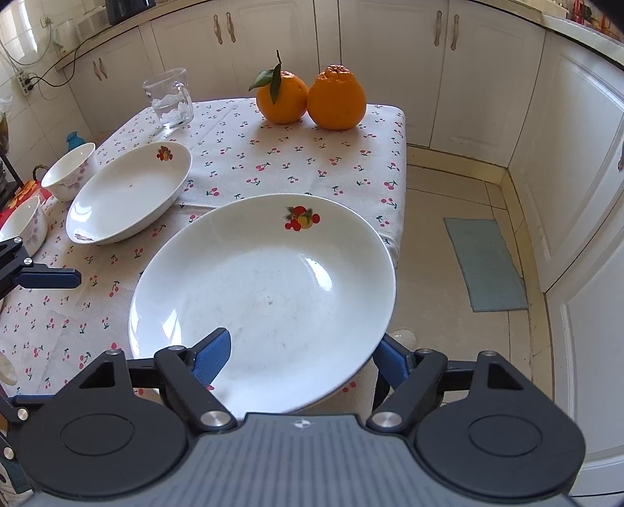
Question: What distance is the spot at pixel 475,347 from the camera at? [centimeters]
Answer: Around 69.3 cm.

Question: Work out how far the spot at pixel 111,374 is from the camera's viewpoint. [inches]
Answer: Around 2.9 in.

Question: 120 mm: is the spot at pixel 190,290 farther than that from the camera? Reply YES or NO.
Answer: YES.

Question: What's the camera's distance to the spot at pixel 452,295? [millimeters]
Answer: Around 796 mm.

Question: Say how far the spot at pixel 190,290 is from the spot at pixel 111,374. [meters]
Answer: Around 0.122 m.

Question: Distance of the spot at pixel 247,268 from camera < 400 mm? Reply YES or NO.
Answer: YES.

